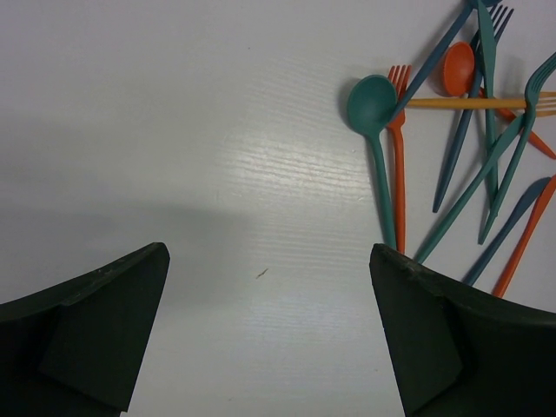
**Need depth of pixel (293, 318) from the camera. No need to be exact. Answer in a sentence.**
The depth is 0.27 m.

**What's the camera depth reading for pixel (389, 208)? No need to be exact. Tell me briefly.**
0.28 m or so.

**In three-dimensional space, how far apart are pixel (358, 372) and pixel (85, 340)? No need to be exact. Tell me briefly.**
Somewhere around 0.27 m.

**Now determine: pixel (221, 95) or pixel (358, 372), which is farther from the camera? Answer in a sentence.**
Pixel (358, 372) is further.

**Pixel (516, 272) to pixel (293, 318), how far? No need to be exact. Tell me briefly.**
Roughly 0.24 m.

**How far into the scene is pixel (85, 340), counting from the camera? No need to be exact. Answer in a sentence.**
I'd estimate 0.09 m.

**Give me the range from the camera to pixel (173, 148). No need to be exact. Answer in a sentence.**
It's about 0.23 m away.

